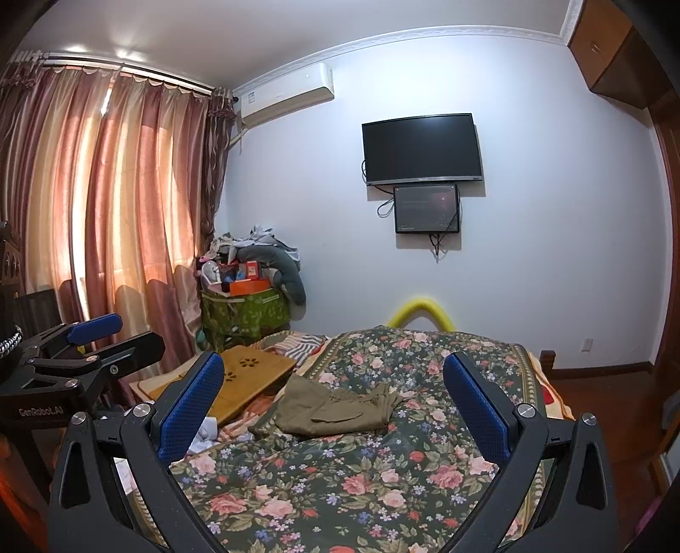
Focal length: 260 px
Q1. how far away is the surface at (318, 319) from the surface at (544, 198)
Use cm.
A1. 183

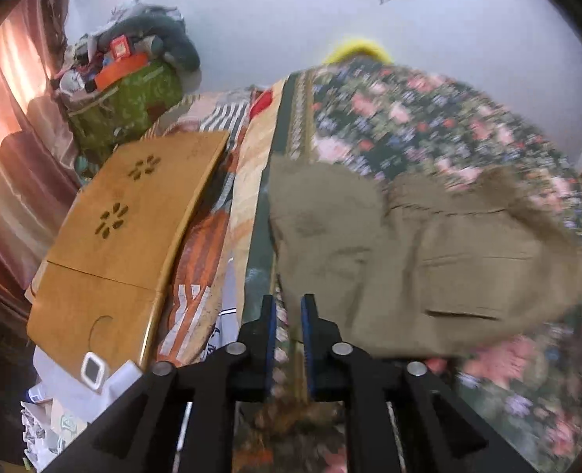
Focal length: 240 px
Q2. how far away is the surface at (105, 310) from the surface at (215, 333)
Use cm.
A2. 16

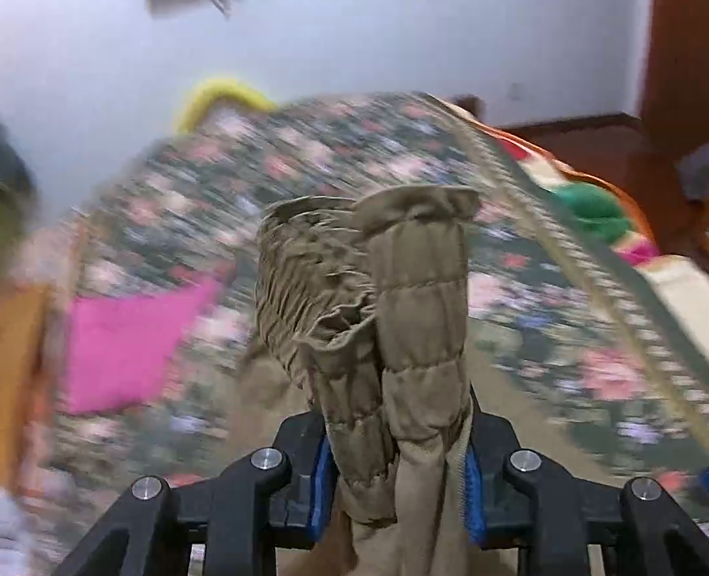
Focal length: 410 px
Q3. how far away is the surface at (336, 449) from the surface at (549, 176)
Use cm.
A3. 55

